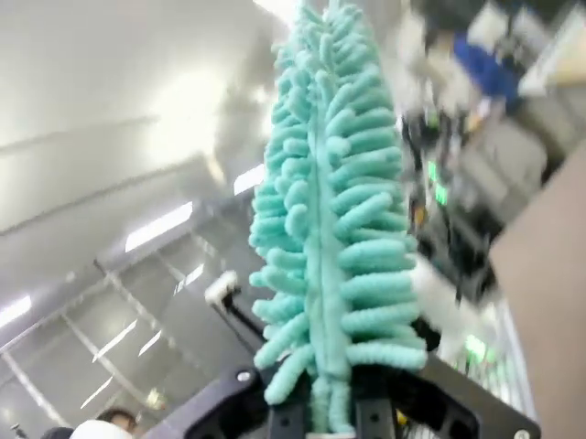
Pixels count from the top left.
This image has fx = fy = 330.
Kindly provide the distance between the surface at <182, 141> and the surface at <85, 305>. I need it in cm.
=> about 187 centimeters
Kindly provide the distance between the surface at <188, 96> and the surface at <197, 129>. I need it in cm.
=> about 42 centimeters
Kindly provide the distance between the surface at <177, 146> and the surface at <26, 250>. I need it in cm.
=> about 174 centimeters
